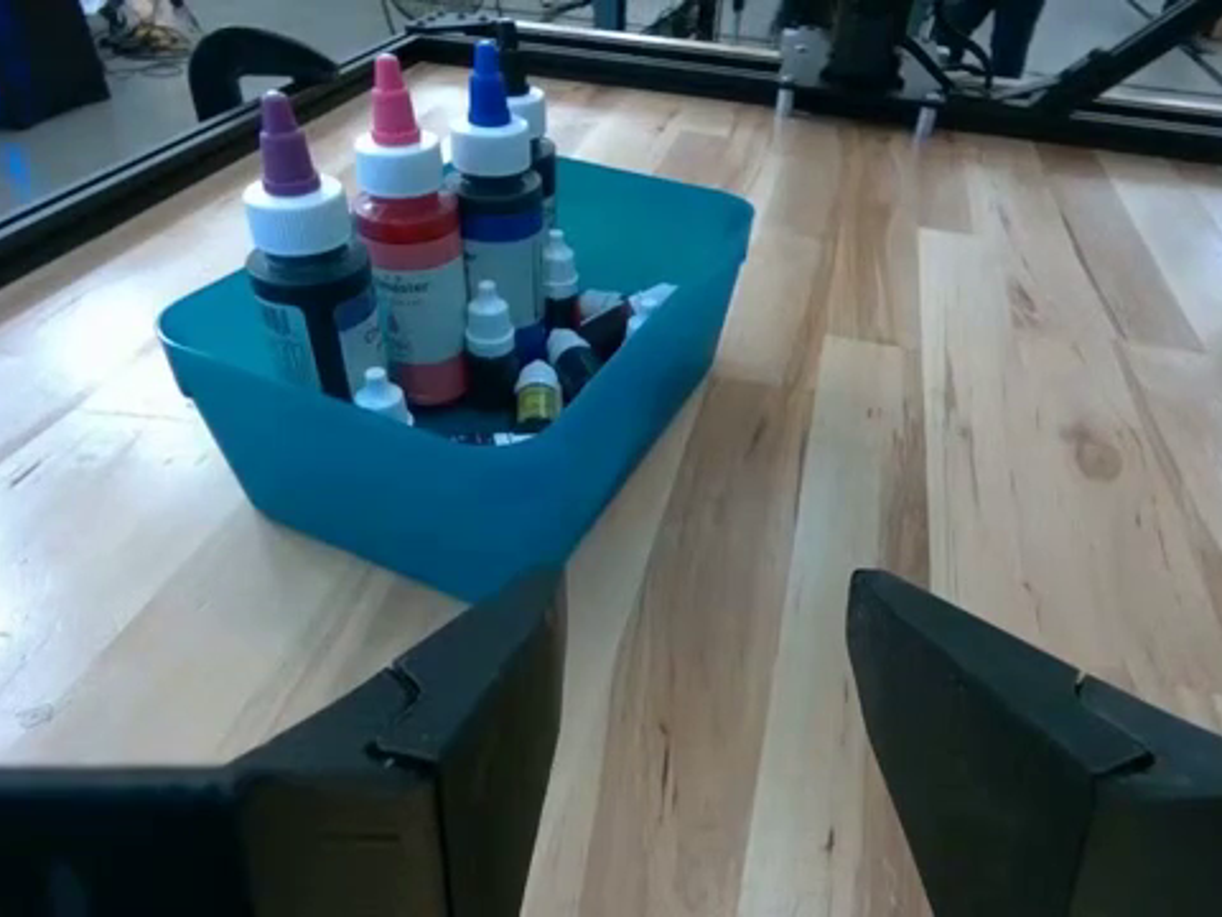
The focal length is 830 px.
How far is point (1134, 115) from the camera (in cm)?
61.3
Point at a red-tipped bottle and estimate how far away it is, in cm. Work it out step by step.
Pixel: (406, 212)
Edges: (388, 54), (427, 403)
Size in the image = √((427 − 388)² + (403 − 54)²) = 351 px
Physical size ≈ 11.6 cm
Distance = focal length × physical size ÷ size in the image = 830 × 11.6 ÷ 351 = 27.4 cm
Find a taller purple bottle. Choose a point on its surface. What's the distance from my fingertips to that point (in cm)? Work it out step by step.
Where the fingertips would meet: pixel (724, 610), depth ≈ 11.0 cm
Taller purple bottle: pixel (497, 182), depth ≈ 27.8 cm
Forward = object depth − fingertip depth = 27.8 − 11.0 = 16.8 cm
Right of the fingertips ≈ -6.1 cm
Down from the fingertips ≈ -11.5 cm
Straight-line distance = √(forward² + right² + down²) = √(16.8² + (-6.1)² + (-11.5)²) = 21.3 cm
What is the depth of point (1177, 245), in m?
0.481
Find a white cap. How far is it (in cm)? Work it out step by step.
Pixel: (492, 334)
Edges: (490, 281), (490, 355)
Size in the image = 355 − 281 = 74 px
Physical size ≈ 2.6 cm
Distance = focal length × physical size ÷ size in the image = 830 × 2.6 ÷ 74 = 29.2 cm
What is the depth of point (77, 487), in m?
0.270
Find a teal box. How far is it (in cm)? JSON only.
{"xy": [456, 513], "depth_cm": 21.7}
